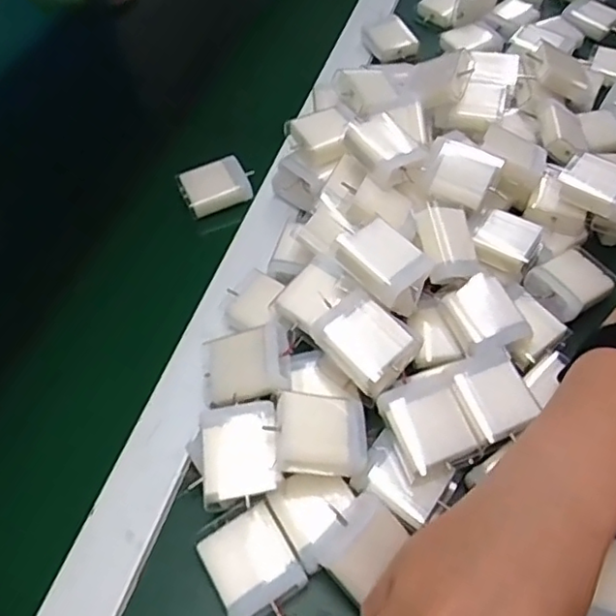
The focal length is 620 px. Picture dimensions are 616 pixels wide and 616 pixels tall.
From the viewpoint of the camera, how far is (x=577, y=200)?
16.38 inches

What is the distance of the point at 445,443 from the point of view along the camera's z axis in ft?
1.114

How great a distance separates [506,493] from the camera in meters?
0.271

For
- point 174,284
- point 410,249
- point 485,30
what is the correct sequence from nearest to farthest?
point 410,249, point 485,30, point 174,284

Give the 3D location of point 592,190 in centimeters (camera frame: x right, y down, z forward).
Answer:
(19.5, -8.1, 41.3)

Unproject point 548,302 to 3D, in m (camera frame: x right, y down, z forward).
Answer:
(0.160, -0.004, 0.404)

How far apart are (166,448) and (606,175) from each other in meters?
0.341

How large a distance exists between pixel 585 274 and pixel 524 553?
0.740ft

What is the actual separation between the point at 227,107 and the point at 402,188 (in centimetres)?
81.4

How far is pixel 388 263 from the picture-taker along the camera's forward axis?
1.204 ft

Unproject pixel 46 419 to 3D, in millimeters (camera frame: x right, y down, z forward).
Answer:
(-523, 223, 1317)

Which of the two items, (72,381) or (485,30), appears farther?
(72,381)

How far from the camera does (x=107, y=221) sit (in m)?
1.357

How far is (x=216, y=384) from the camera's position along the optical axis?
1.282 ft

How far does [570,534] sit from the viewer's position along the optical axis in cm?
25.7

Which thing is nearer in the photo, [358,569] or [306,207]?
[358,569]

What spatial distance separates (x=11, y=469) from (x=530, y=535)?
123.1cm

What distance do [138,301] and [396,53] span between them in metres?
0.968

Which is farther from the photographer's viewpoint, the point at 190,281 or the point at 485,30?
the point at 190,281

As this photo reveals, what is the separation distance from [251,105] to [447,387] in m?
0.894

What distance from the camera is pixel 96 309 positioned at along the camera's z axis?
1.358 metres

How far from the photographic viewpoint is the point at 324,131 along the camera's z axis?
17.81 inches

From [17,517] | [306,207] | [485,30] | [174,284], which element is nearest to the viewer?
[306,207]
